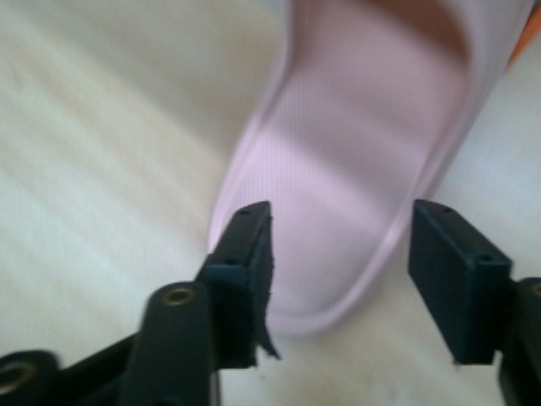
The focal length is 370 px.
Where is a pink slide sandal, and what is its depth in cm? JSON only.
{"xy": [387, 71], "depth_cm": 20.2}
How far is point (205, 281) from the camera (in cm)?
7.3
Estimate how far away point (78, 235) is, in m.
0.193
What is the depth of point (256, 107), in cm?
20.2
